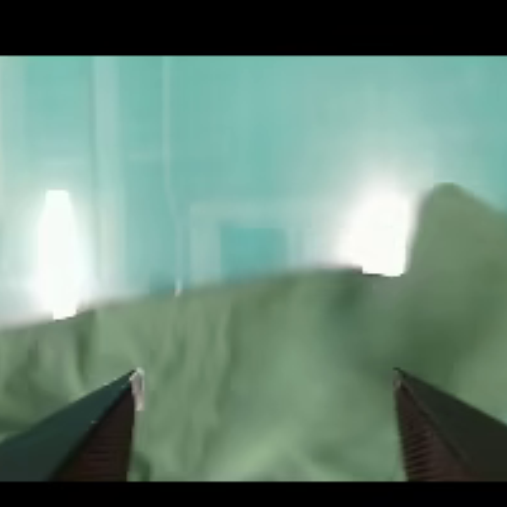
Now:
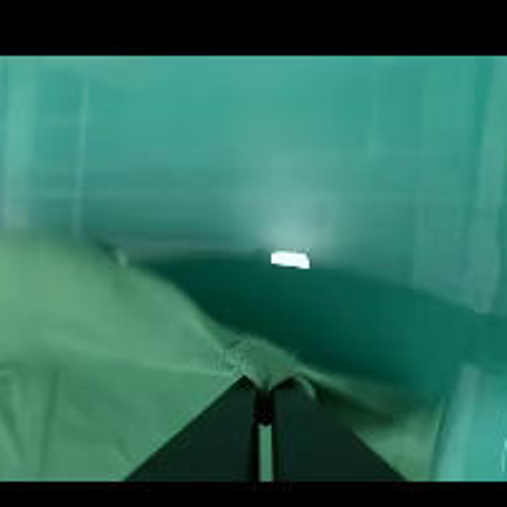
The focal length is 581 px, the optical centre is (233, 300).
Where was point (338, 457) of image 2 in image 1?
on the gripper
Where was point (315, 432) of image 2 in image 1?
on the gripper
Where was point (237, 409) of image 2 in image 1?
on the gripper
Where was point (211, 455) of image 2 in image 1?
on the gripper
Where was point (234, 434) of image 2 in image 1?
on the gripper
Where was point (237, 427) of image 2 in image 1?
on the gripper
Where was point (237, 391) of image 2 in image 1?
on the gripper
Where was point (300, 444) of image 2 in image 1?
on the gripper
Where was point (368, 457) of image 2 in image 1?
on the gripper
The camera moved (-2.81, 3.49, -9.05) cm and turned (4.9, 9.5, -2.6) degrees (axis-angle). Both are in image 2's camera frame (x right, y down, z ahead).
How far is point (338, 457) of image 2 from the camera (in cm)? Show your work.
Match in image 1: it moves with the camera, so can't triangulate
Estimated depth: about 11.5 cm
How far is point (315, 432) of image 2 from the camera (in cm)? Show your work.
Match in image 1: it moves with the camera, so can't triangulate
Estimated depth: about 12.6 cm
